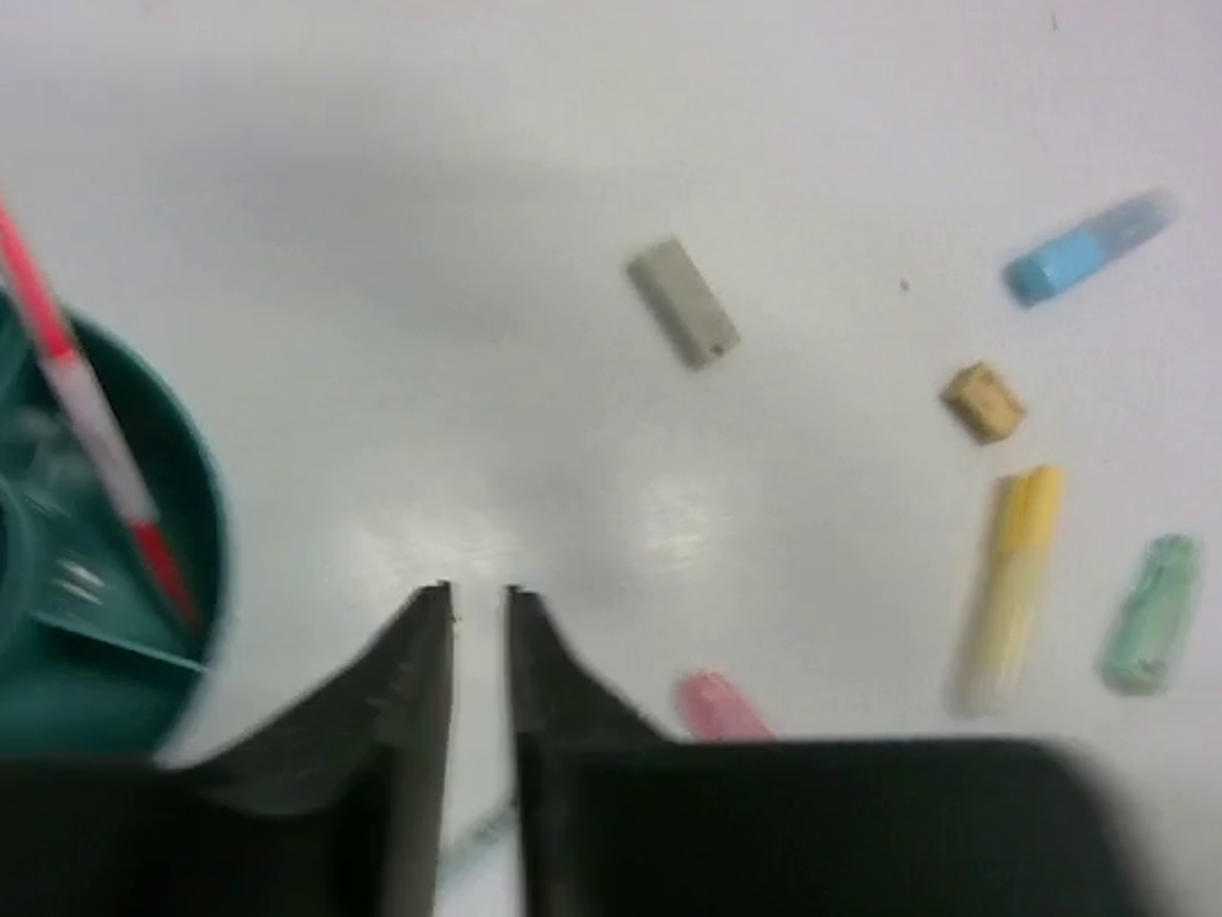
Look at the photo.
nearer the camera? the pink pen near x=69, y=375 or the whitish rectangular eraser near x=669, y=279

The pink pen.

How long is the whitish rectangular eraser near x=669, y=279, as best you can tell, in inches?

2 inches.

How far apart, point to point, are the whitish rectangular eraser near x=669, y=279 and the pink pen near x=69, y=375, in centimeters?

25 centimeters.

